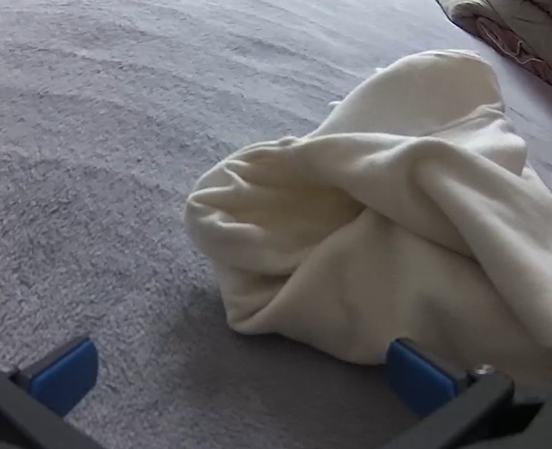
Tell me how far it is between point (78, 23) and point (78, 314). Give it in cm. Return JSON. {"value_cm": 27.2}
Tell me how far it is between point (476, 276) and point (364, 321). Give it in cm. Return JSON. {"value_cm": 5.1}
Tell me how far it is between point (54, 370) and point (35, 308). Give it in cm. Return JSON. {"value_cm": 7.5}
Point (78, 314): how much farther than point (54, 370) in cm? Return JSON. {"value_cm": 6.9}
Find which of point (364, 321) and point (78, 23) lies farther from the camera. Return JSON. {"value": "point (78, 23)"}
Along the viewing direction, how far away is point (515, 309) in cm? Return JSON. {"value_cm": 14.6}
